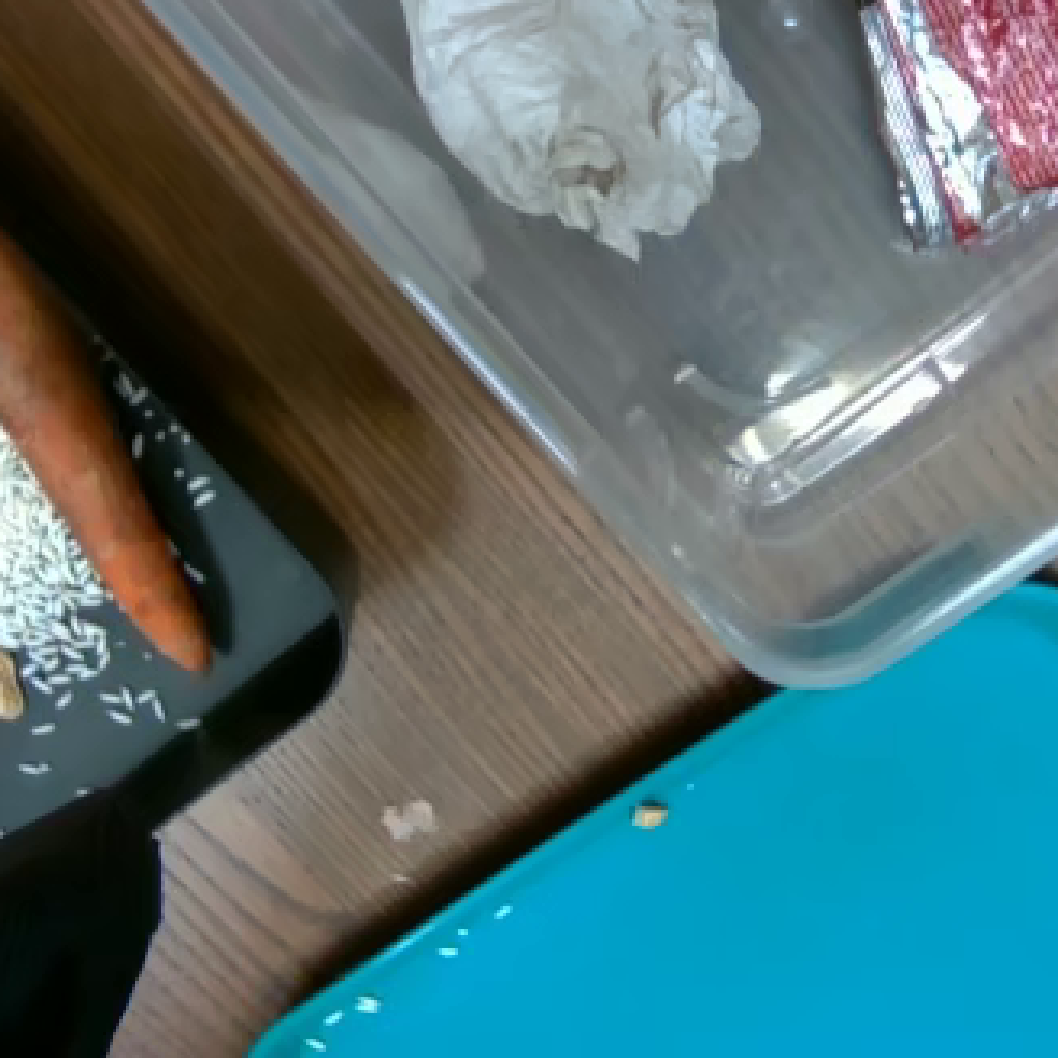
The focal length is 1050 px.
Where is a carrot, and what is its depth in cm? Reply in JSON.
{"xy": [4, 330], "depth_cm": 23.5}
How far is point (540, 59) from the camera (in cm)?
21.1
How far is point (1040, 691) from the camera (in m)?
0.293
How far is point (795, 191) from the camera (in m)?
0.256
